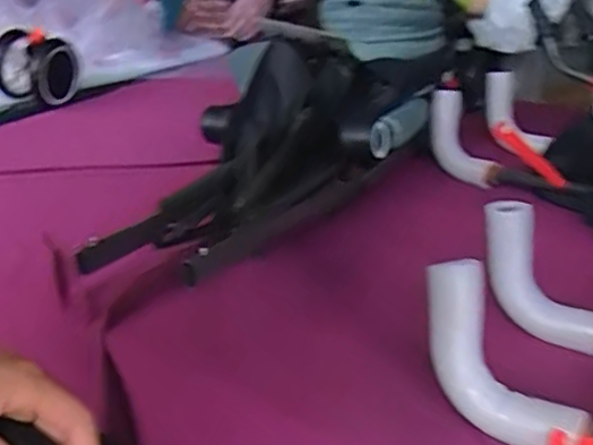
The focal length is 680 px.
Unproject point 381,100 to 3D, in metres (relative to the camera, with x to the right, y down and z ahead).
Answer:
(0.122, -0.174, 0.966)

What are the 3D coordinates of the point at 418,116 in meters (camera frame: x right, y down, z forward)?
(0.175, -0.153, 0.973)

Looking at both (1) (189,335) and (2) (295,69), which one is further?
(2) (295,69)

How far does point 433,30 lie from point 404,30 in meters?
0.046

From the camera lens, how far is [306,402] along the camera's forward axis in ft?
2.179

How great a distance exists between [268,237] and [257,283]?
0.102 metres

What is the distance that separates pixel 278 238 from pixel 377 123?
196 mm

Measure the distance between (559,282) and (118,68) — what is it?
971 millimetres

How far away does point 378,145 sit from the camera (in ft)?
2.880

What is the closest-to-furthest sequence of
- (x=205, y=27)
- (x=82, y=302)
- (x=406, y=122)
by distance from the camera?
(x=82, y=302) → (x=406, y=122) → (x=205, y=27)

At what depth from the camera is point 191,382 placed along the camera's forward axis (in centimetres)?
70.9

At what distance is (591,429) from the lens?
54.4cm

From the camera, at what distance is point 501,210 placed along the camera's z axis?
0.694 meters

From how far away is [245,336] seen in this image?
71.0cm

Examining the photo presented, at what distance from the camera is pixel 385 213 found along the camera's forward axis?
0.980 metres

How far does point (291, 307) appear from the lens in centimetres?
78.8

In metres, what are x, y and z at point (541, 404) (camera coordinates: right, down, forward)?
(0.207, 0.154, 0.562)

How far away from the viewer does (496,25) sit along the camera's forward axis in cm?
108.1

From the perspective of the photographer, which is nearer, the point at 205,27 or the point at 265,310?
the point at 265,310

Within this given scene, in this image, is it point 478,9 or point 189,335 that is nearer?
point 189,335

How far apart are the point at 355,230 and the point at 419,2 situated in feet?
1.114

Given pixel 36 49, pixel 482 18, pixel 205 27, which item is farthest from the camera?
pixel 205 27

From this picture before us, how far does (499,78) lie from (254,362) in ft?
2.175
